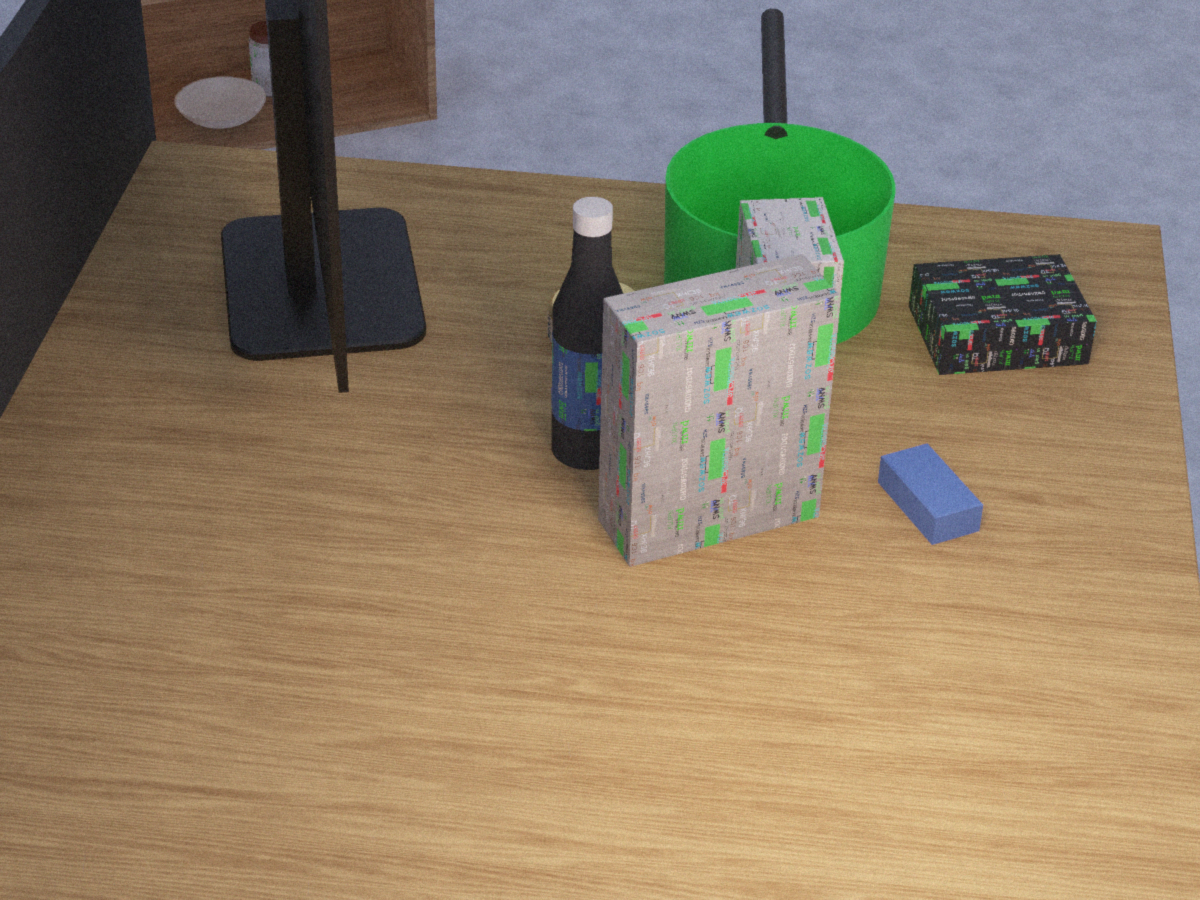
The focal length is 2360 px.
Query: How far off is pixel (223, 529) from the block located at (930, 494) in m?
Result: 0.55
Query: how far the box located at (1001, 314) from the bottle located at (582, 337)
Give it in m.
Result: 0.40
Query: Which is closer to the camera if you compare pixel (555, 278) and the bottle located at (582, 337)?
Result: bottle located at (582, 337)
